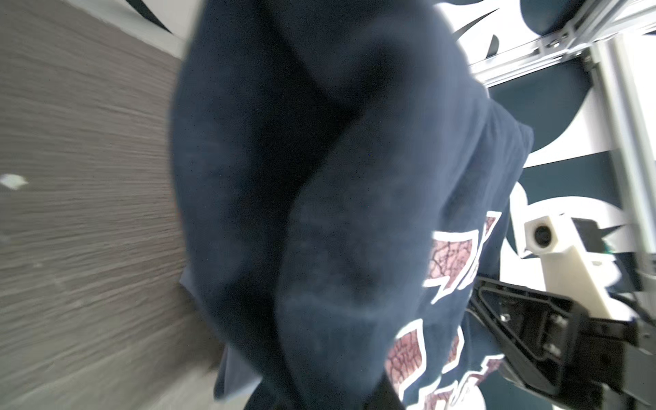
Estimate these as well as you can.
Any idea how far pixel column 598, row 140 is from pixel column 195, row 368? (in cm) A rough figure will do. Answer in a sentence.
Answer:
A string stretched from pixel column 598, row 140 to pixel column 195, row 368 would measure 58 centimeters.
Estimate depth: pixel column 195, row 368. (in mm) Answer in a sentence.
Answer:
Pixel column 195, row 368 lies at roughly 168 millimeters from the camera.
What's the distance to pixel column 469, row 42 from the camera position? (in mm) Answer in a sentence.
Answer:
Pixel column 469, row 42 sits 348 millimeters from the camera.
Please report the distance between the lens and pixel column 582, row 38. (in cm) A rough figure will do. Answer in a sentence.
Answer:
In camera coordinates, pixel column 582, row 38 has a depth of 33 centimeters.
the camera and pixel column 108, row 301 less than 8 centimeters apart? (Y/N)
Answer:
N.
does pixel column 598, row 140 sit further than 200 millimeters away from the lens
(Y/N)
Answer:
Y.
